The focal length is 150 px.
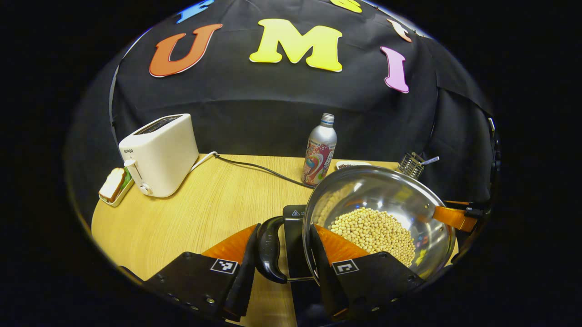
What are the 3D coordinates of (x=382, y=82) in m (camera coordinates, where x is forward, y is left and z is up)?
(0.426, -0.398, 0.406)

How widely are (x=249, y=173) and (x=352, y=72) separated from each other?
559 mm

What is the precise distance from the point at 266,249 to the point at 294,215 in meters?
0.090

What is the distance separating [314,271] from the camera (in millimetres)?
76

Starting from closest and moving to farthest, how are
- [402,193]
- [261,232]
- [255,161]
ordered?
[261,232] < [402,193] < [255,161]

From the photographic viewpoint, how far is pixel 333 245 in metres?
0.092

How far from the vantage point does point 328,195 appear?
0.185 m

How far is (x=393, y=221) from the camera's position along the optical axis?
0.578 feet

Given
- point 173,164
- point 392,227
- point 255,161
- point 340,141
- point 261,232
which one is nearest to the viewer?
point 261,232

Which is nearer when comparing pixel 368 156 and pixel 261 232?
pixel 261 232

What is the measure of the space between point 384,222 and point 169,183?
0.412 m

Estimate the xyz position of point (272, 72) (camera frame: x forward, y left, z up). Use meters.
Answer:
(0.396, 0.058, 0.361)

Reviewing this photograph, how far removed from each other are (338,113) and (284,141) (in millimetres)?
247

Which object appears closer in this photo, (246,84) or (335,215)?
(335,215)

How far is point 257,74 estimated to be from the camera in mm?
389

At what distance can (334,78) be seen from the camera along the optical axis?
0.430 m

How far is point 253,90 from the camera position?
1.367ft

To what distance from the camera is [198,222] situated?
208 millimetres

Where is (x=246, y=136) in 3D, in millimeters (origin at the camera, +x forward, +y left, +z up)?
(499, 155, 120)

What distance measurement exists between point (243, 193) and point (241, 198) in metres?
0.014

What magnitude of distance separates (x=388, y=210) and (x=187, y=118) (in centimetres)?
50.1

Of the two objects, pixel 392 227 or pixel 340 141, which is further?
pixel 340 141

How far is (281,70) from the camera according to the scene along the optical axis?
1.298 ft
